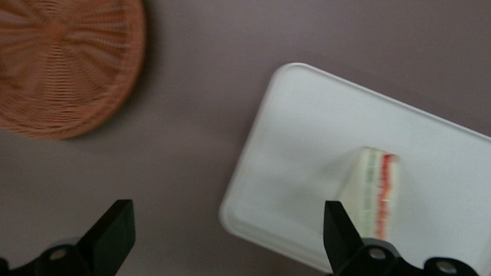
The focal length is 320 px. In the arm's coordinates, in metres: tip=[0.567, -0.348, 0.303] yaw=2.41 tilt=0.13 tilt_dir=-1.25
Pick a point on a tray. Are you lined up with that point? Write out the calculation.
Tray: at (295, 146)
Going straight down, the gripper lands at: (270, 117)
Offset right in the picture ≈ 0.035 m
Offset up in the picture ≈ -0.042 m
Picture right, in the arm's axes = (cos(yaw), sin(yaw)) = (cos(2.41), sin(2.41)) = (-0.744, 0.668)
Picture up, in the arm's axes = (-sin(yaw), cos(yaw)) = (-0.668, -0.744)
Move = offset right × picture right + offset up × picture up = 0.035 × (-0.744, 0.668) + (-0.042) × (-0.668, -0.744) = (0.002, 0.055) m
Goal = tip + move = (0.567, -0.348) + (0.002, 0.055) = (0.569, -0.293) m
Distance to move = √(0.002² + 0.055²) = 0.055 m
Lined up (within 0.02 m)? 0.055 ≥ 0.02, so no
